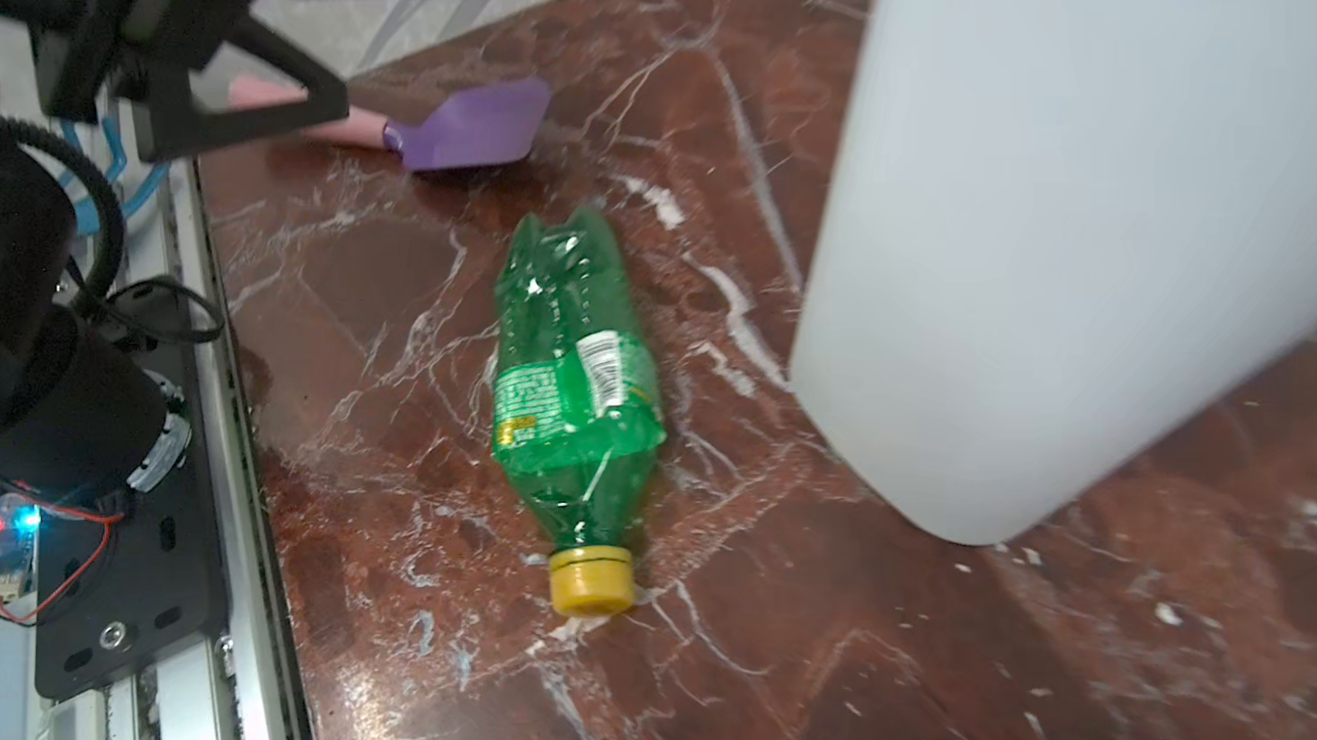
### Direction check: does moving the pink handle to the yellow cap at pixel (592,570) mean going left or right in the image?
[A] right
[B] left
[A] right

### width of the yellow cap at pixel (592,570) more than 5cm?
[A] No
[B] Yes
[A] No

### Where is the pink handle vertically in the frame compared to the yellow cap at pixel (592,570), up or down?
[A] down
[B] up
[B] up

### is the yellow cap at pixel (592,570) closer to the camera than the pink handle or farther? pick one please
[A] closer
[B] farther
[A] closer

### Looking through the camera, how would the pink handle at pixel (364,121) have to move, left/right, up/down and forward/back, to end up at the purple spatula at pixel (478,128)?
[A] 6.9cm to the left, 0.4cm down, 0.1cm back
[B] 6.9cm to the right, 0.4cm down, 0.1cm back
[B] 6.9cm to the right, 0.4cm down, 0.1cm back

